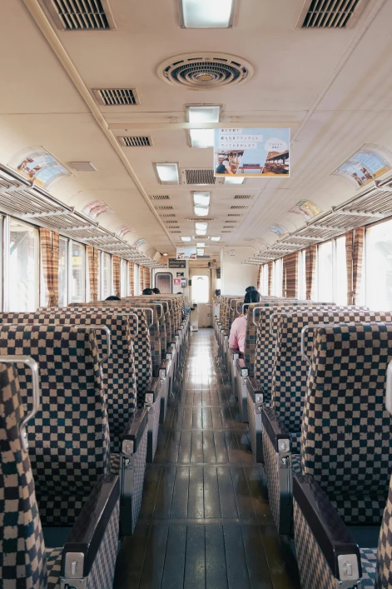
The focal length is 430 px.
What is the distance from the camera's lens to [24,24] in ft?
8.90

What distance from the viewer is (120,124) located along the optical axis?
170 inches

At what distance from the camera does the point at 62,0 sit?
2528 mm

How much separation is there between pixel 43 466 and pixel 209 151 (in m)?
4.65

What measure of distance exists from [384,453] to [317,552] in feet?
1.66

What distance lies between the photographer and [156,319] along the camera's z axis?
14.1 feet

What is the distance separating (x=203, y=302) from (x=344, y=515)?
16726 mm

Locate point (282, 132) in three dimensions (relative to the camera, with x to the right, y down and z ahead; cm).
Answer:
(91, -170, 442)

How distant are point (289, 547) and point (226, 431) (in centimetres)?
210

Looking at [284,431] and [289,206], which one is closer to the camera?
[284,431]

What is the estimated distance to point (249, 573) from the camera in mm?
2214

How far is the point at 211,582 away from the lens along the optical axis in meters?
2.16

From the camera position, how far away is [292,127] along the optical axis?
14.5ft

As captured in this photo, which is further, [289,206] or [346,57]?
[289,206]

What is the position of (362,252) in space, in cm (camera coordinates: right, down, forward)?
(329, -82, 839)

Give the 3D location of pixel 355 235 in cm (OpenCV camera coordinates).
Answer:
(318, -118, 846)

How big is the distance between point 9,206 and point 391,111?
5240 millimetres

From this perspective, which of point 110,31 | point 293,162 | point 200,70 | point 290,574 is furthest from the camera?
point 293,162

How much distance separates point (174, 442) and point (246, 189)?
4.85 metres

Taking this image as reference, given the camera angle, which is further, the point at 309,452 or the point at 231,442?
the point at 231,442

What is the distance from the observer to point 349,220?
25.5ft

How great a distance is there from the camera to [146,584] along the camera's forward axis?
2.16 meters

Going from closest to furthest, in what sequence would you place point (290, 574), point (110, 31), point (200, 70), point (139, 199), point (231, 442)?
point (290, 574)
point (110, 31)
point (200, 70)
point (231, 442)
point (139, 199)
